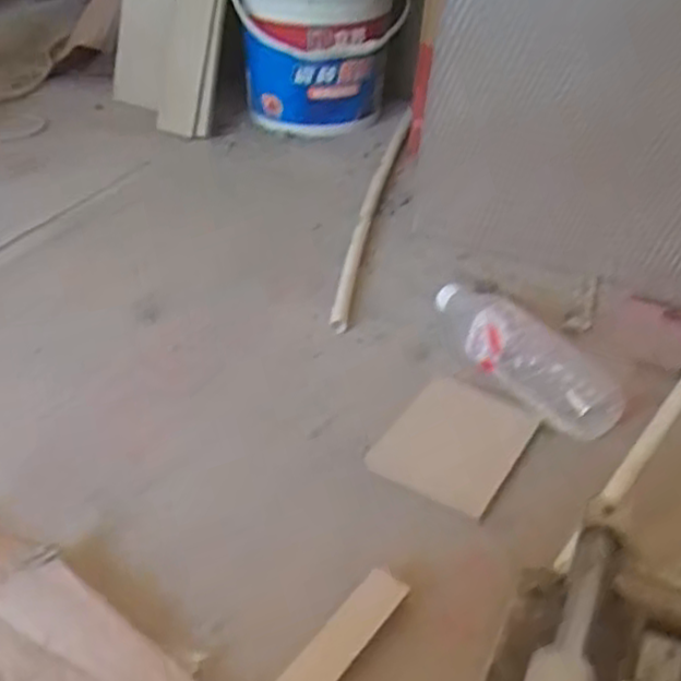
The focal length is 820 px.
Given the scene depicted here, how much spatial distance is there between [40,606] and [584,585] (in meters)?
0.368

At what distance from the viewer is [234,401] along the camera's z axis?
770 mm

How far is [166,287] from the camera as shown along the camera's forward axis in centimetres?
93.9

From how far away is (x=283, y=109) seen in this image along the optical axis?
4.248 feet

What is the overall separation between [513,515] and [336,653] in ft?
0.631

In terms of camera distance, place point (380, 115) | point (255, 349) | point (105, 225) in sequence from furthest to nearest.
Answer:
point (380, 115) > point (105, 225) > point (255, 349)

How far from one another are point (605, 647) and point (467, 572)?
11.4 cm

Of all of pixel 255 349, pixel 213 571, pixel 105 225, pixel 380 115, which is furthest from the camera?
pixel 380 115

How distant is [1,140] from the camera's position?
47.99 inches

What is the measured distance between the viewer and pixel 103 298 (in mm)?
917

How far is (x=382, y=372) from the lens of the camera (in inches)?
32.26

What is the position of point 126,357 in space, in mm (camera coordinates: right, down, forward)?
(-217, 17, 821)

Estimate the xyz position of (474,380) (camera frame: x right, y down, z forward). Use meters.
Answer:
(0.130, 0.039, 0.807)

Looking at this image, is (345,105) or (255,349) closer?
(255,349)

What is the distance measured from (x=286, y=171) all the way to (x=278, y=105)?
13.4cm

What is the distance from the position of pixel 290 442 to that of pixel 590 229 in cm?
45.9

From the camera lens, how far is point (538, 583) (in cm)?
58.7

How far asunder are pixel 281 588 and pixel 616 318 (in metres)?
0.509

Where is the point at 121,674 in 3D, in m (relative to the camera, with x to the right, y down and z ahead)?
(-0.146, 0.223, 0.549)

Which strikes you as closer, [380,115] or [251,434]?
[251,434]

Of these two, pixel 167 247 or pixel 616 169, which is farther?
pixel 167 247

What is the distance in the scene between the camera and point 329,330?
0.870 metres

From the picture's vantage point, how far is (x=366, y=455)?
2.361 ft
